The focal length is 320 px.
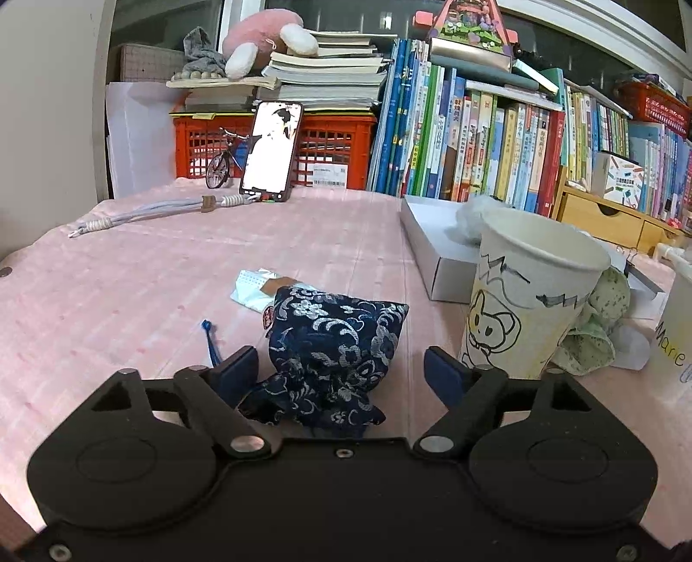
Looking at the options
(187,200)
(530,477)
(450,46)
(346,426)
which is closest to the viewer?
(530,477)

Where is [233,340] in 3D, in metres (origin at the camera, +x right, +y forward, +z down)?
(-0.066, 0.182, 0.040)

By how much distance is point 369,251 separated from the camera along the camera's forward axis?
1.039 feet

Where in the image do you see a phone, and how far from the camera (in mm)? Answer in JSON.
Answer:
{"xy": [271, 151], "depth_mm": 463}

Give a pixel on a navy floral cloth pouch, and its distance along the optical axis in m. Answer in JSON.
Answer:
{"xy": [335, 352], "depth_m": 0.131}

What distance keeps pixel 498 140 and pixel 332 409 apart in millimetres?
586

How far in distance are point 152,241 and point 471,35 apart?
656 millimetres

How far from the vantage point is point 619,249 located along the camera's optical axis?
0.467 metres

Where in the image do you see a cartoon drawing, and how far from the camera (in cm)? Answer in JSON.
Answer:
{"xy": [491, 330], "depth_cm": 14.8}

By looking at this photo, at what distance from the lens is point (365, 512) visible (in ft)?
0.139

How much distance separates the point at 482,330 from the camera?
0.155 metres

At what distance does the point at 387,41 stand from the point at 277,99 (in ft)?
0.706

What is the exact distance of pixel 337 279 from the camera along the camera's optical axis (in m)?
0.262

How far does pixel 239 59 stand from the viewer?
0.418 meters

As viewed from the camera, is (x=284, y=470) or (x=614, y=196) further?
(x=614, y=196)

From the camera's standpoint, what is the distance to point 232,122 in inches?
19.50

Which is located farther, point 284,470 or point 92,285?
point 92,285

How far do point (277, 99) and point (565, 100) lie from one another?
1.812 feet

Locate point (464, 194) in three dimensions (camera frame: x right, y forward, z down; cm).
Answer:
(22.8, 57.1, -14.8)

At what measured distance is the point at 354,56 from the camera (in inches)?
17.66
